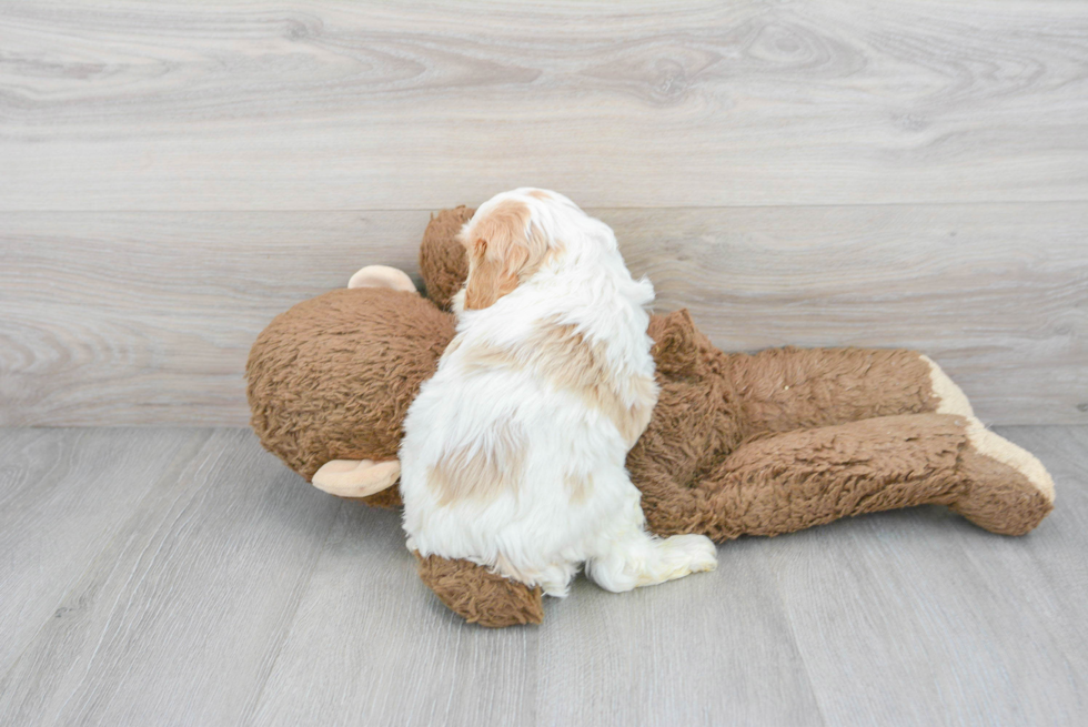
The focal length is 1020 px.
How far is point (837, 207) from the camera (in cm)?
76.7
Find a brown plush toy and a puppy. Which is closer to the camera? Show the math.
Brown plush toy: pixel (691, 435), depth ≈ 71.4 cm
Puppy: pixel (540, 409), depth ≈ 61.8 cm
Depths: 61.8 < 71.4
Closer to the camera: puppy
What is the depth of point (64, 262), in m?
0.814
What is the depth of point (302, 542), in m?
0.738
